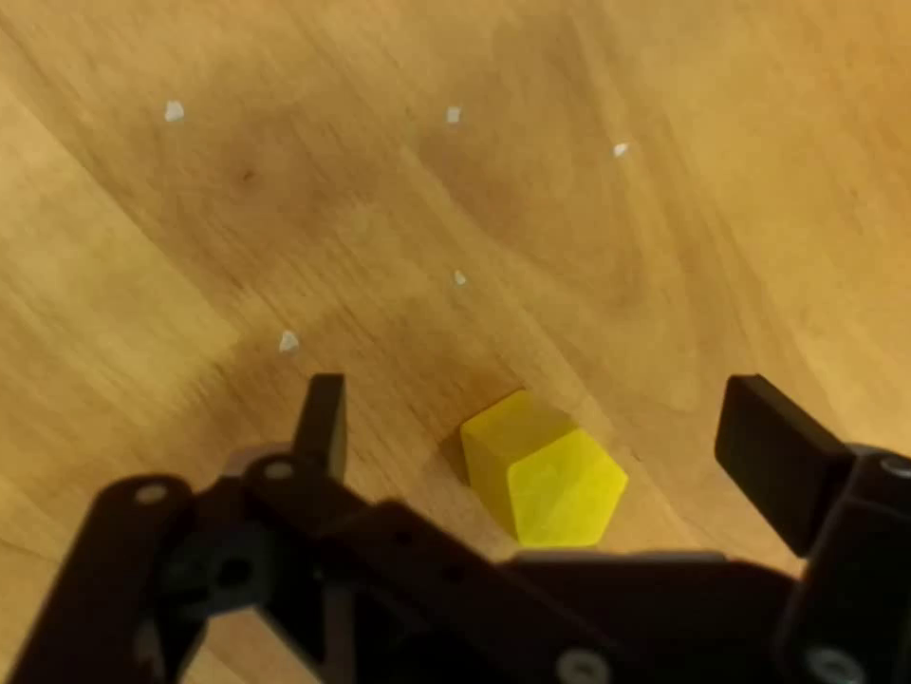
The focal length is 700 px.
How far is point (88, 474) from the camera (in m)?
0.209
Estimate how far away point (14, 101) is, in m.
0.186
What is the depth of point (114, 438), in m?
0.209
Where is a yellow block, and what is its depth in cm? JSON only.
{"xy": [548, 483], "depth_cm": 20.6}
